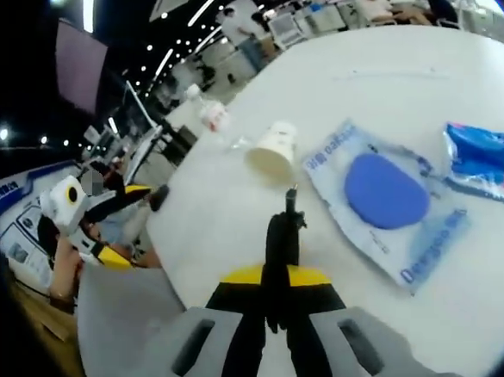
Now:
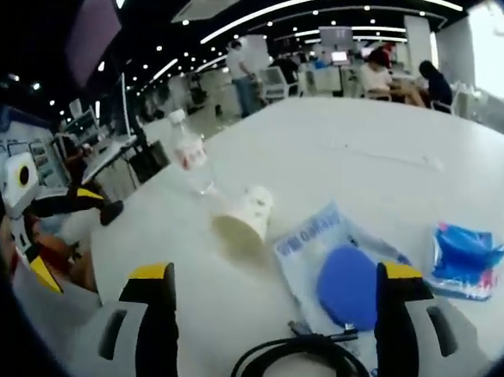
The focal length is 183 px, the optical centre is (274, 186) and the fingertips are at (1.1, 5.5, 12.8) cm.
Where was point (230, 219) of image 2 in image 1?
[258, 150]
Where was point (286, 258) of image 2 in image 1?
[314, 171]
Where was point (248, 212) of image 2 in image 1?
[272, 141]
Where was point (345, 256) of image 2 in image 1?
[368, 162]
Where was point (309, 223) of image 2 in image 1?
[331, 139]
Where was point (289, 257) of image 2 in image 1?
[316, 170]
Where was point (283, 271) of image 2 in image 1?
[312, 182]
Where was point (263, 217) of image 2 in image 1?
[287, 144]
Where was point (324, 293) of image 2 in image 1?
[351, 196]
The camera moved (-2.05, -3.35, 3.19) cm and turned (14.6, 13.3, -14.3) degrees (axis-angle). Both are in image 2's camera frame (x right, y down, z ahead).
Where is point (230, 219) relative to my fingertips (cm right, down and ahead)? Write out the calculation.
In image 1: (258, 150)
Lens distortion: small
Corrected for the turn = (258, 150) rotated by (-14.6, -13.3, 14.3) degrees = (218, 188)
Disparity in y = 188 - 219 = -31 px
Pixels from centre = 188 - 186 = 2 px
Depth = (focal length · move down - pixels from centre · move ahead) / disparity = (183 · (-3.35) - 2 · 3.19) / (-31) = (-613.05 - 6.38) / (-31) = -619.43 / (-31) = 20.0 cm
Right of the camera = (x - centre x) · depth / focal length = (230 - 274) · 20.0 / 183 = -4.8 cm
Down from the camera = (y - centre y) · depth / focal length = (219 - 186) · 20.0 / 183 = 3.6 cm
Offset = (right, down, depth) - fingertips = (-4.8, 3.6, 20.0) - (1.1, 5.5, 12.8) = (-5.9, -1.9, 7.2) cm
If I closed now, would that point be between the fingertips? no
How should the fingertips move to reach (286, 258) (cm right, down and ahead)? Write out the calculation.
In image 1: (314, 171)
Lens distortion: too large to triangulate
Depth ≈ 19.8 cm
Right of the camera ≈ 1.4 cm
Down from the camera ≈ 8.3 cm
Offset = (right, down, depth) - fingertips = (1.4, 8.3, 19.8) - (1.1, 5.5, 12.8) = (0.3, 2.8, 7.0) cm
If I closed now, would that point be between the fingertips? no
